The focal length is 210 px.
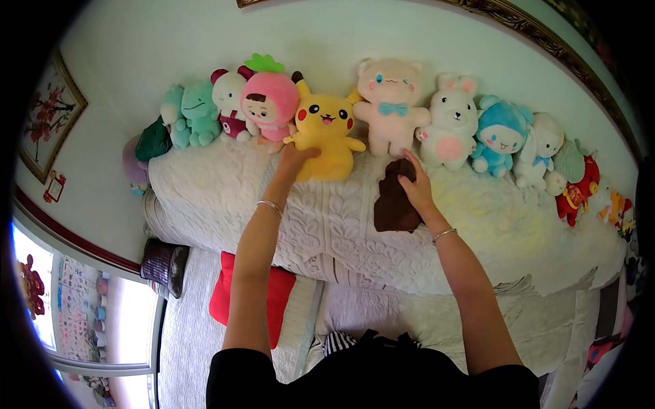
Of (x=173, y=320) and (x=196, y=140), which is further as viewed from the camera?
(x=173, y=320)

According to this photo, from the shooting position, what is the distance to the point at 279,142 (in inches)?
21.25

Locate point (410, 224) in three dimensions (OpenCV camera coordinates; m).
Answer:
(0.186, 0.037, 0.486)

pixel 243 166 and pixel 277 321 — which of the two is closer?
pixel 243 166

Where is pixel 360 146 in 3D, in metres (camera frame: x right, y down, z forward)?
(0.064, -0.151, 0.486)

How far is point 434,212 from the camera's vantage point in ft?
1.335

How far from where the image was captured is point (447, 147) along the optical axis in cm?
43.6

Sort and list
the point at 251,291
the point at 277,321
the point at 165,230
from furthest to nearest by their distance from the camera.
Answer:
the point at 165,230
the point at 277,321
the point at 251,291

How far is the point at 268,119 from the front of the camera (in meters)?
0.448

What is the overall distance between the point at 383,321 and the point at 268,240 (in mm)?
698

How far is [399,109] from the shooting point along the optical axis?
0.395 m

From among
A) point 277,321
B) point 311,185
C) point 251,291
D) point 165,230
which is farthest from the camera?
point 165,230

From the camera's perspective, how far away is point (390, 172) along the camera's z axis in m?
0.484

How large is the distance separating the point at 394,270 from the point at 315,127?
50.3cm

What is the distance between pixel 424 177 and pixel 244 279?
415mm

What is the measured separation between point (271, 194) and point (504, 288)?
960mm

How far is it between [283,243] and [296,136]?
35.8 cm

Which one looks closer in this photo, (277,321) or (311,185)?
(311,185)

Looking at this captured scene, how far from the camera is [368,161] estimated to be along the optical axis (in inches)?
21.10

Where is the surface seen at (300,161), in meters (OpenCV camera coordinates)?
(-0.072, -0.105, 0.444)

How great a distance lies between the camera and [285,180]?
42.8cm

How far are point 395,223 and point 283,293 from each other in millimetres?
590

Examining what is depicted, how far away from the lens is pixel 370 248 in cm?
62.2
